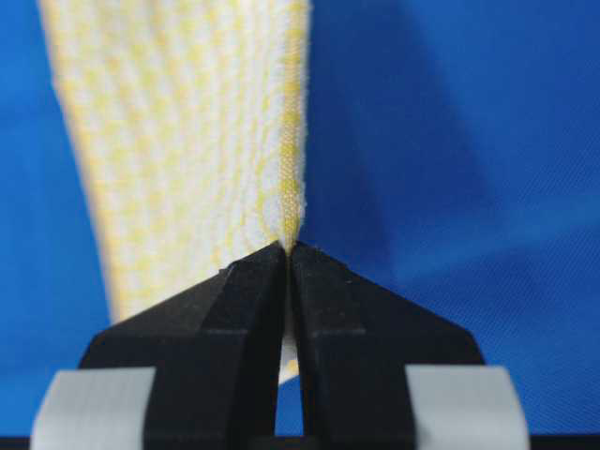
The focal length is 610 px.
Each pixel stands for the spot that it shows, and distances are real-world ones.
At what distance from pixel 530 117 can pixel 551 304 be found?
7.4 centimetres

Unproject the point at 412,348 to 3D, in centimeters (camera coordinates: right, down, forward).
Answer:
(1.5, 1.5, 8.1)

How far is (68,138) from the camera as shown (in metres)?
0.286

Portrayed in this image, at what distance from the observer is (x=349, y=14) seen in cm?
26.7

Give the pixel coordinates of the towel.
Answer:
(188, 141)

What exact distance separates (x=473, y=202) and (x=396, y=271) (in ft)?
0.135

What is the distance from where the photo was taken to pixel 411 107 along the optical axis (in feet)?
0.838

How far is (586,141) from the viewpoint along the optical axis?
0.238 metres

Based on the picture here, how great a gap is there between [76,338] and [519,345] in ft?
0.606

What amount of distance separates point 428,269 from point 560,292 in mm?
49

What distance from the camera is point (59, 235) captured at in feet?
0.918

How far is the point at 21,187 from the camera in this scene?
289mm

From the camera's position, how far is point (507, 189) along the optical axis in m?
0.240

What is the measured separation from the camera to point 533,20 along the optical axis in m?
0.250

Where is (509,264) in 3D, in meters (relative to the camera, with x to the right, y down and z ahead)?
(0.082, 0.012, 0.235)
